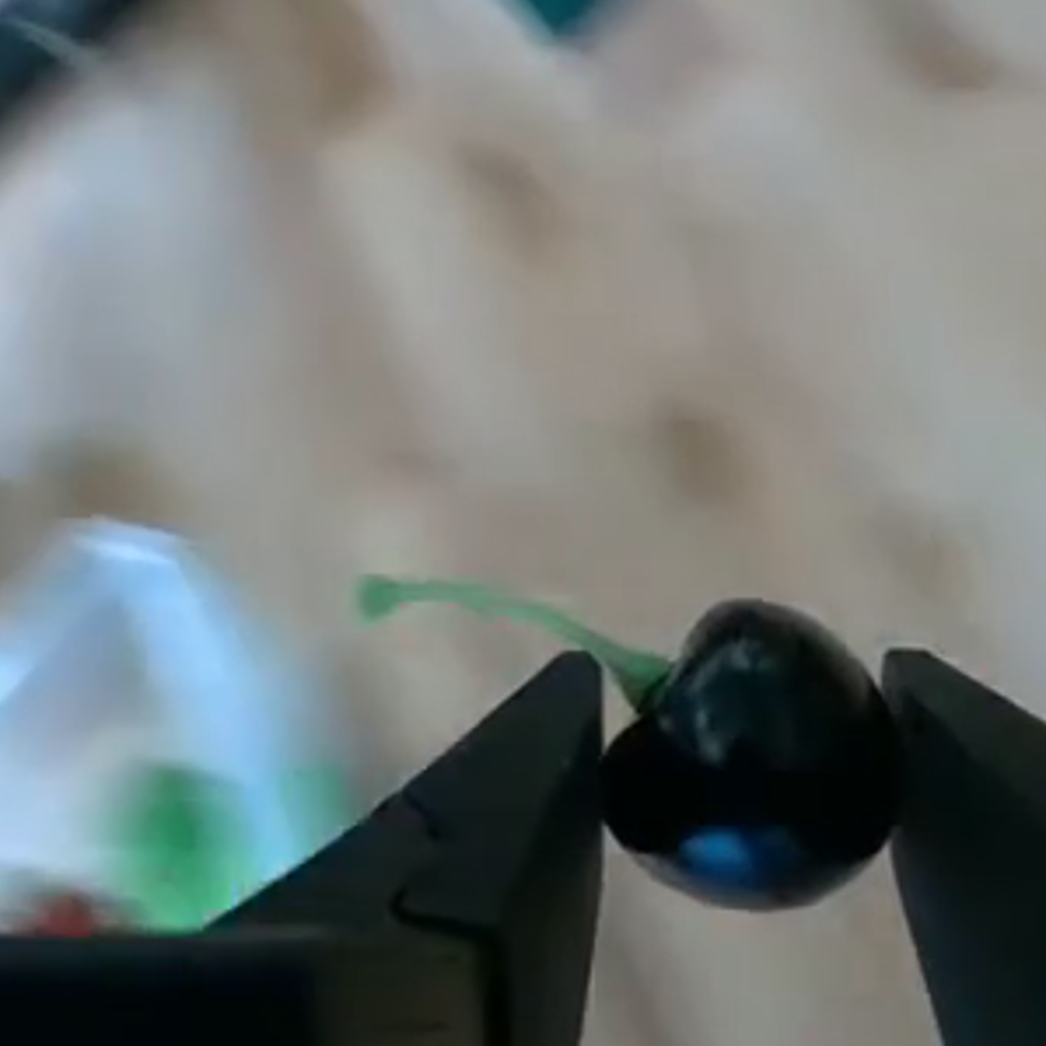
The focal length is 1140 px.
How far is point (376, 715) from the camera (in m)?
0.311
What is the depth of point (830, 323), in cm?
27.6
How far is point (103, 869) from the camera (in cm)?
34.5
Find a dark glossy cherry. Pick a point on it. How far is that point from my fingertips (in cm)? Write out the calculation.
Where the fingertips would meet: at (764, 712), depth ≈ 11.0 cm
Dark glossy cherry: at (746, 802), depth ≈ 9.5 cm
Ahead = object depth - fingertip depth = 9.5 - 11.0 = -1.5 cm
Right of the fingertips ≈ -0.3 cm
Down from the fingertips ≈ 0.5 cm
Total distance = sqrt(ahead^2 + right^2 + down^2) = sqrt((-1.5)^2 + (-0.3)^2 + 0.5^2) = 1.6 cm
